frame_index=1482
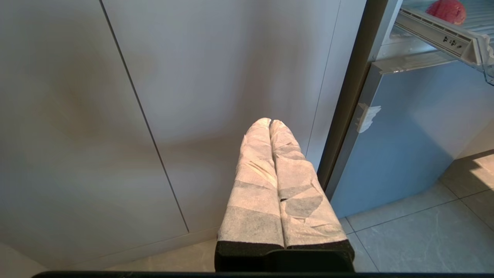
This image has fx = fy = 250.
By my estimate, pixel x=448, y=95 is 72.6 cm from the camera.
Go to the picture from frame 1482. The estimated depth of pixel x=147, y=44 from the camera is 46.2 cm.
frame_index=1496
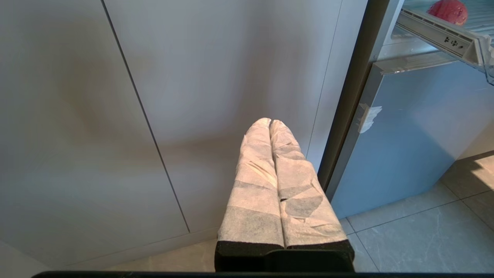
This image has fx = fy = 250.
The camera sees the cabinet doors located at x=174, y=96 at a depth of 55.1 cm.
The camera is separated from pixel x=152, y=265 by 100.7 cm.
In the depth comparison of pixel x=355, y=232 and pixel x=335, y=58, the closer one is pixel x=335, y=58.
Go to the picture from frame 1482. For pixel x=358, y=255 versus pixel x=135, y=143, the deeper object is pixel x=358, y=255.
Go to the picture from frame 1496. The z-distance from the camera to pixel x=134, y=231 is 86.3 cm.
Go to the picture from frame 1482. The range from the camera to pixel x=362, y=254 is 103.8 cm.
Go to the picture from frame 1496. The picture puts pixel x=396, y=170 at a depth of 95.8 cm.
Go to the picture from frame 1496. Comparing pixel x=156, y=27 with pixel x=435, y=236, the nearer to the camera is pixel x=156, y=27.
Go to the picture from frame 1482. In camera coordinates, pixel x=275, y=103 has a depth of 65.5 cm.
